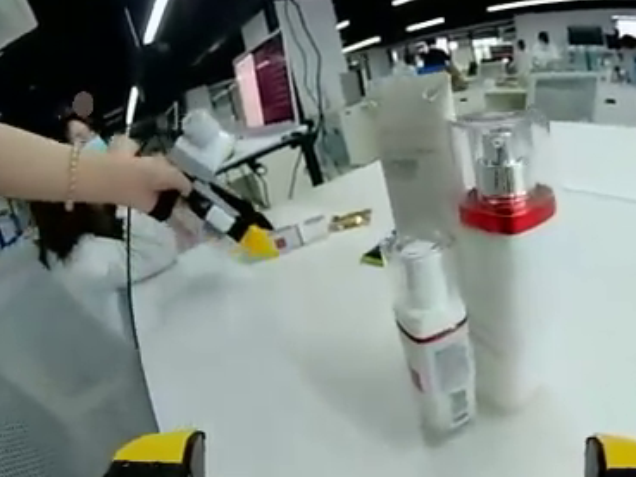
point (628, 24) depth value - 287 centimeters
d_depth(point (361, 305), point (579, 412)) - 18 centimeters
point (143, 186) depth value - 39 centimeters
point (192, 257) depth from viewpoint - 65 centimeters
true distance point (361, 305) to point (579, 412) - 22 centimeters
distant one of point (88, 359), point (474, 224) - Point (88, 359)
